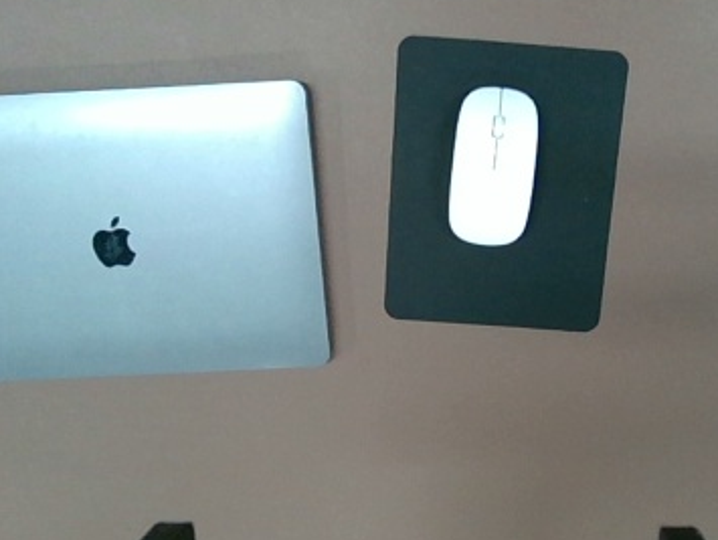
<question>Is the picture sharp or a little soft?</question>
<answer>It is a little soft, with slightly blurred fine detail.</answer>
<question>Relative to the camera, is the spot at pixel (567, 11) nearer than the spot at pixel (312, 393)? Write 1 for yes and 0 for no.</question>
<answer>1</answer>
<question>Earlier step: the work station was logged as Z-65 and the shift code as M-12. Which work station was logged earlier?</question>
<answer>The work station was logged as Z-65.</answer>
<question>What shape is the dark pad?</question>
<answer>It is a rectangle with rounded corners.</answer>
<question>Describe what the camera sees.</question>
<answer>A closed silver laptop with a dark apple logo lies on a brownish surface, with a white mouse on a dark pad to its right and two dark tips showing at the bottom edge.</answer>
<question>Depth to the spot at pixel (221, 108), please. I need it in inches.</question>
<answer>22.6 inches</answer>
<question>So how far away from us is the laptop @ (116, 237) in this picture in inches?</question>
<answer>23.9 inches</answer>
